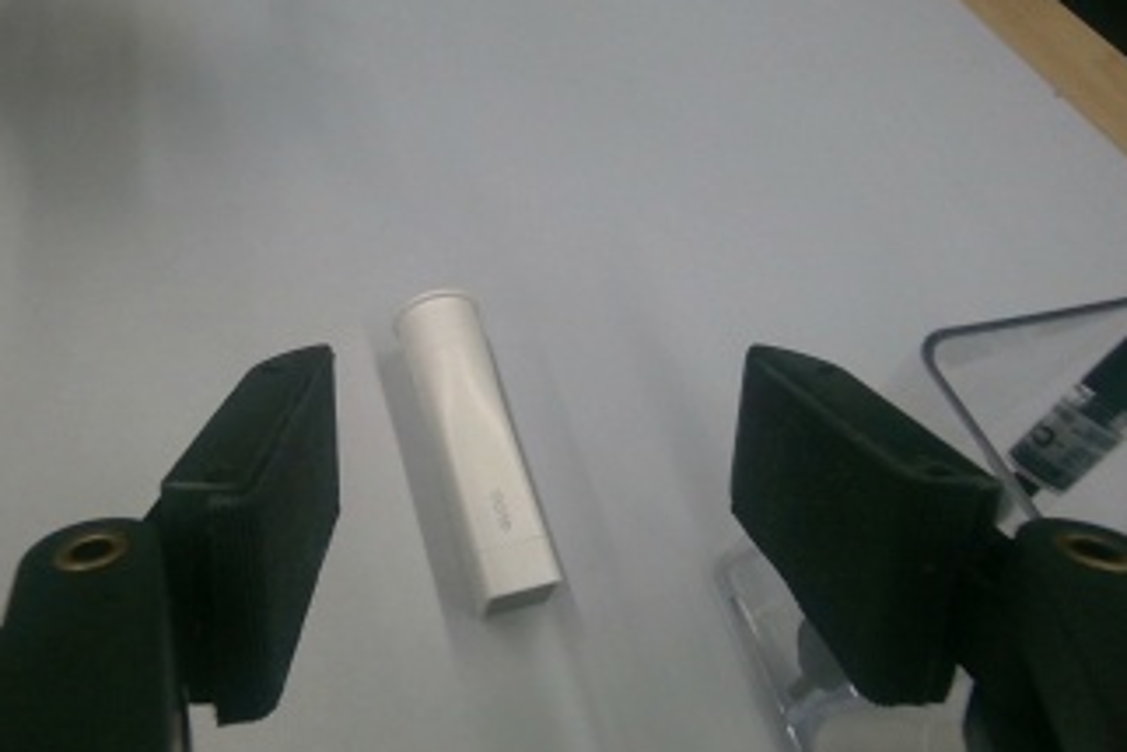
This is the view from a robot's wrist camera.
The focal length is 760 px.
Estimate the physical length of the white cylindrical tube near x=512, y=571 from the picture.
9.0 centimeters
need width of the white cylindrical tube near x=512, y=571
2.0 centimeters
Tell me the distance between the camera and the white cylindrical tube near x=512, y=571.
18.1 centimeters
